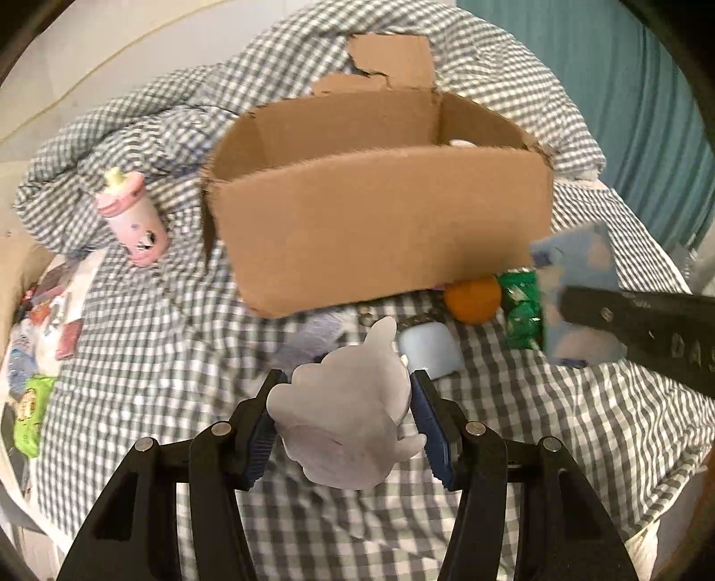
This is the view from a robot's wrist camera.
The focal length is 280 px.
<question>Would pixel (418,360) be more than 5.7 inches from the camera in this shot?</question>
<answer>yep</answer>
<question>Roughly how far is pixel (371,241) from pixel (239,448) in the actual scene? Use a full sentence.</question>
<answer>The 3D distance between pixel (371,241) and pixel (239,448) comes to 5.8 inches.</answer>
<question>Determine the distance from pixel (299,107) to pixel (172,334). Use a full sentence.</question>
<answer>Pixel (172,334) lies at a distance from pixel (299,107) of about 12.6 inches.</answer>
<question>Give me the depth of pixel (371,241). Use a full sentence.</question>
<answer>Measured from the camera, pixel (371,241) is 7.1 inches away.</answer>
<question>How much distance separates the camera from pixel (239,448)? Use a full sentence.</question>
<answer>The camera is separated from pixel (239,448) by 2.7 inches.</answer>
<question>Say how far pixel (498,235) is from pixel (245,383). Use a full sentence.</question>
<answer>In the real scene, pixel (498,235) and pixel (245,383) are separated by 9.5 inches, point to point.</answer>
<question>I wonder if pixel (498,235) is further away from the camera than pixel (299,107).</question>
<answer>nope</answer>
<question>Compute the depth difference, pixel (172,334) minus pixel (245,383). Use a full sentence.</question>
<answer>The difference in camera distance, pixel (172,334) minus pixel (245,383), is 1.4 inches.</answer>
